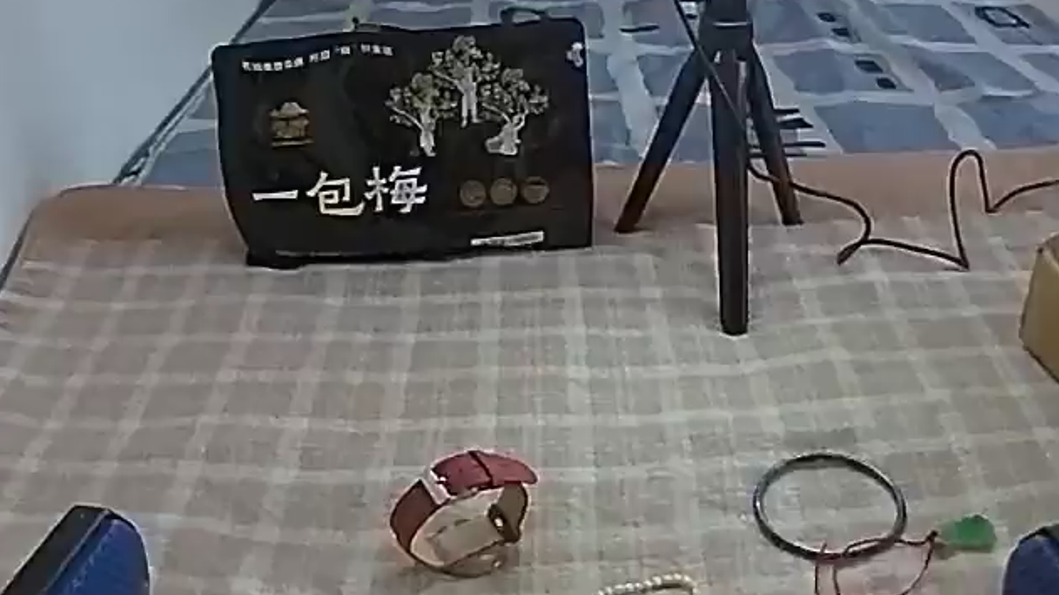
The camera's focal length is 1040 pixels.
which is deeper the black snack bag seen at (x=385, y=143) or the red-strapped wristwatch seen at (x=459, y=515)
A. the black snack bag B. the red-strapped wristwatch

A

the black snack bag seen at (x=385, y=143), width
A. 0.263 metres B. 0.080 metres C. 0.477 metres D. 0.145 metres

D

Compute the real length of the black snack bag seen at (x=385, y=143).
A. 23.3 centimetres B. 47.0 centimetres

A

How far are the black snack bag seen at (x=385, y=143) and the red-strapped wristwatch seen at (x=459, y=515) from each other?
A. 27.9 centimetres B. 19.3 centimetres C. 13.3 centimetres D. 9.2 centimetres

A

